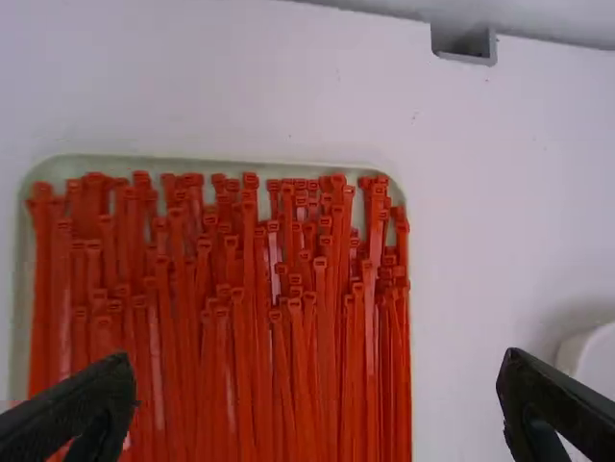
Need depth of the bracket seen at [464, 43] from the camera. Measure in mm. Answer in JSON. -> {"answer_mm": 354}
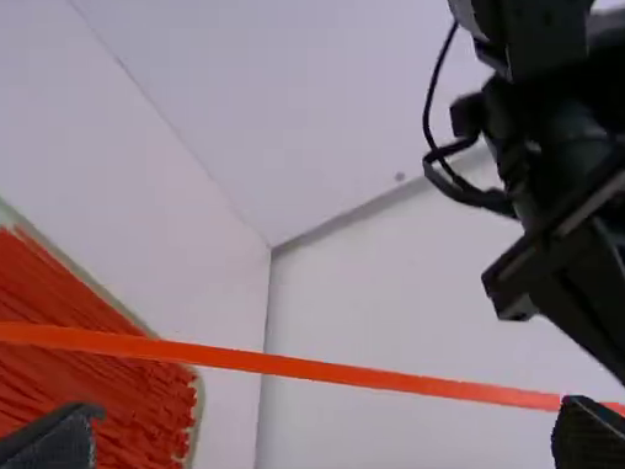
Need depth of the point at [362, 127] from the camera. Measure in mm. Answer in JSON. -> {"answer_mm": 849}
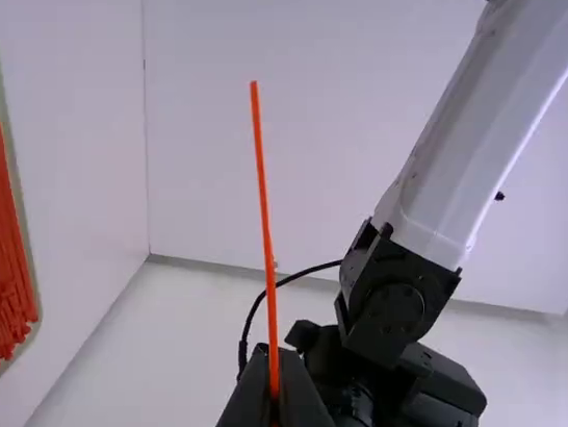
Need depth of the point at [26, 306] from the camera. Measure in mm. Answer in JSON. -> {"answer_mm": 499}
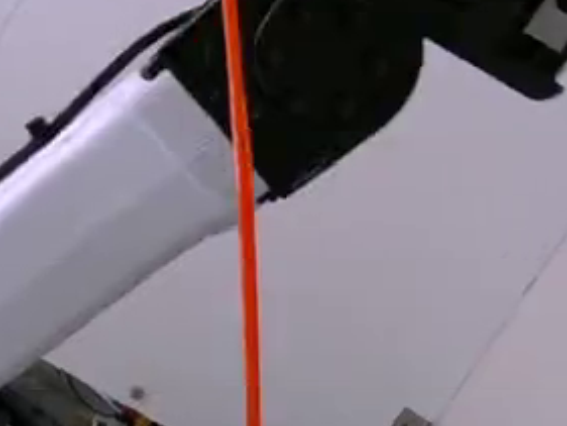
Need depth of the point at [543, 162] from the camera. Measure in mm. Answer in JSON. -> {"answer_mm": 829}
